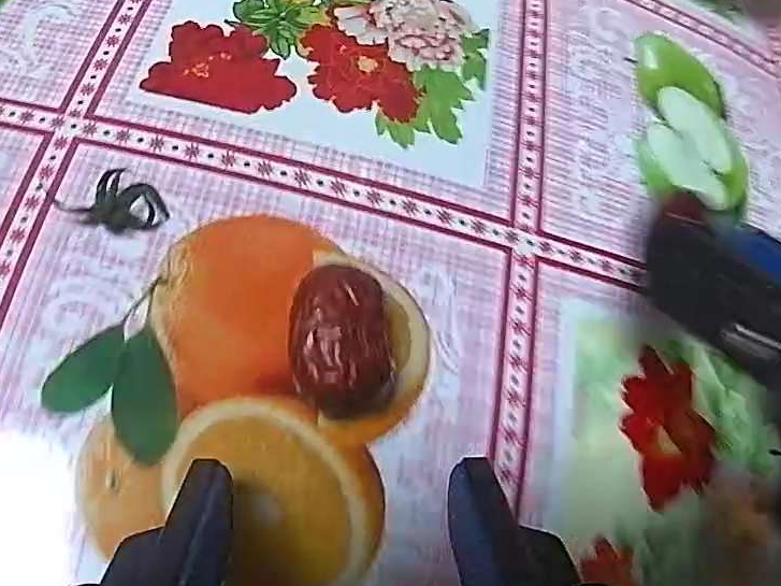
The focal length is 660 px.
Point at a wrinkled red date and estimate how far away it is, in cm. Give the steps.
Location: (338, 330)
Edges: (288, 348), (388, 333)
Size in the image = √((388 − 288)² + (348 − 333)²) = 101 px
True size ≈ 2.0 cm
Distance from the camera = focal length × true size ÷ size in the image = 660 × 2.0 ÷ 101 = 13.1 cm
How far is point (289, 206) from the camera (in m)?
0.159
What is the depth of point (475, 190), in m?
0.171
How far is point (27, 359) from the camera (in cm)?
13.3
